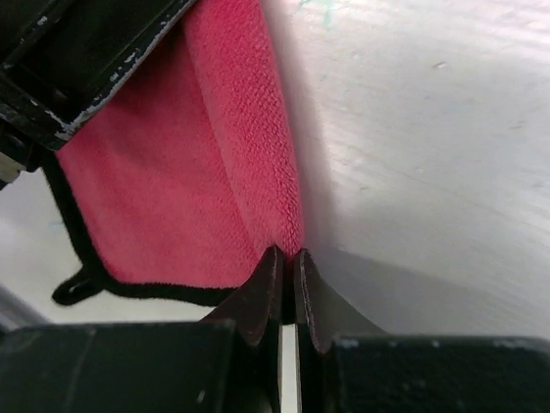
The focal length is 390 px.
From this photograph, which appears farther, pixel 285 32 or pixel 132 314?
pixel 132 314

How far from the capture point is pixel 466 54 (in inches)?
4.44

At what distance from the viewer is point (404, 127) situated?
0.127 meters

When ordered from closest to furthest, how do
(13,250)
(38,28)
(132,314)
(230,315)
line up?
1. (230,315)
2. (38,28)
3. (132,314)
4. (13,250)

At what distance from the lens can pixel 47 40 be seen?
113 millimetres

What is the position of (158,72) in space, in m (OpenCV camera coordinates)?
(-0.046, -0.053, 0.155)

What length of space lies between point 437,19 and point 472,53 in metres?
0.015

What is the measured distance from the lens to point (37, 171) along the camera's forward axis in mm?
231

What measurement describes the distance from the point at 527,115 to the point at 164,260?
0.158m

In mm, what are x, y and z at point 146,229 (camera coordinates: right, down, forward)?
(-61, 11, 186)

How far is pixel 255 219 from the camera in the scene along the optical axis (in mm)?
148

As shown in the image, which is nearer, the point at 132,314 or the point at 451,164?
the point at 451,164

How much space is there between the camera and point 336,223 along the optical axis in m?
0.148

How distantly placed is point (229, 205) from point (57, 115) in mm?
68

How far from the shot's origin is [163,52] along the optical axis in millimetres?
152

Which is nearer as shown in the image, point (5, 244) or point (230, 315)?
point (230, 315)

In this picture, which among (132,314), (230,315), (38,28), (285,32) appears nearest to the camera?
(230,315)

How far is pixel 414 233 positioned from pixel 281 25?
0.288ft

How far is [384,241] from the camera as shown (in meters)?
0.141

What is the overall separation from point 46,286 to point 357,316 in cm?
24.9

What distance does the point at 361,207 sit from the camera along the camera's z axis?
141 mm

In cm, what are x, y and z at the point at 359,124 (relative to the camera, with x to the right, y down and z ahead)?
(2.9, -2.9, 13.4)
